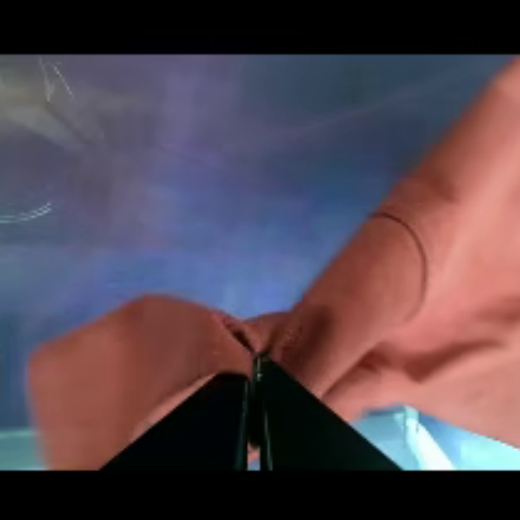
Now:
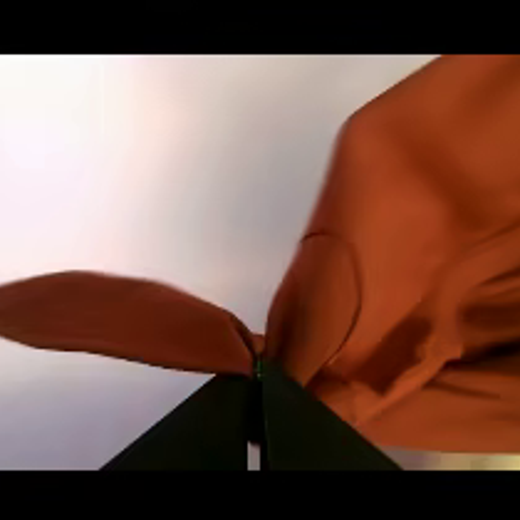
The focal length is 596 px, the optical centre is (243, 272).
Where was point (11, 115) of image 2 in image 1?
out of view
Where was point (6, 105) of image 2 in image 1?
out of view
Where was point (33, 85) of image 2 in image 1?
out of view
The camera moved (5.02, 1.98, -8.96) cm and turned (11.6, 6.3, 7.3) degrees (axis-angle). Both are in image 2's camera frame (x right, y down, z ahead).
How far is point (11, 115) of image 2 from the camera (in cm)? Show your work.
Match in image 1: out of view, so can't triangulate
Estimated depth ≈ 28.0 cm
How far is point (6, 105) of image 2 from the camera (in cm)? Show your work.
Match in image 1: out of view, so can't triangulate
Estimated depth ≈ 27.7 cm
